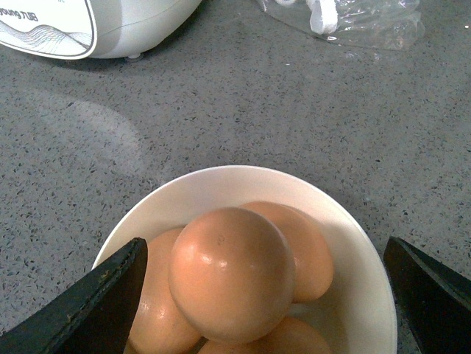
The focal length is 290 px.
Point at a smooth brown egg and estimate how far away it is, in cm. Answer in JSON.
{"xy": [231, 272], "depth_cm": 8.4}
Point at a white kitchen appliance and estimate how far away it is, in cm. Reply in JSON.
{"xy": [53, 29], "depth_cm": 22.8}
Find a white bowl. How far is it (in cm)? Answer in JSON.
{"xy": [354, 316], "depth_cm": 11.7}
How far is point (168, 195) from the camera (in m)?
0.138
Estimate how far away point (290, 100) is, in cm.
24.8
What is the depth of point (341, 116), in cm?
23.5
